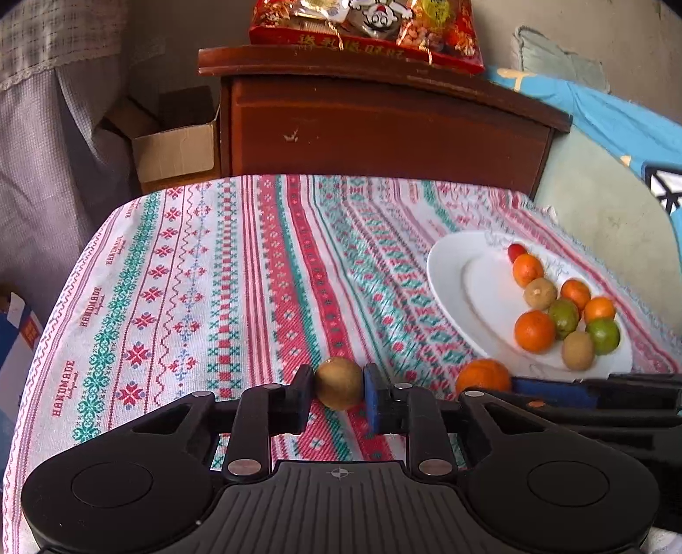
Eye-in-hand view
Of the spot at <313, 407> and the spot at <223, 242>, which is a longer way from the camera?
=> spot at <223, 242>
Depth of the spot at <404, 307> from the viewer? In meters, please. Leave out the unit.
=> 0.223
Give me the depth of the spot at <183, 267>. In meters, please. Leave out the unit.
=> 0.239
